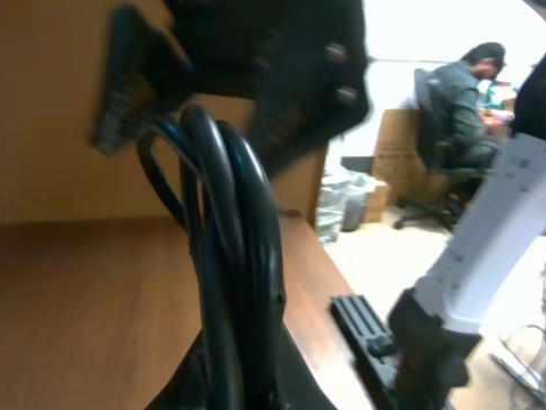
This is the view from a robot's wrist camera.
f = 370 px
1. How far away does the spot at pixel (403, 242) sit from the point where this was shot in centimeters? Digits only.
244
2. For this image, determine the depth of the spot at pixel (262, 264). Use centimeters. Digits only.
7
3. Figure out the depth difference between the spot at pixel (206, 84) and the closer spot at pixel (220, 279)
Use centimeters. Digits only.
16
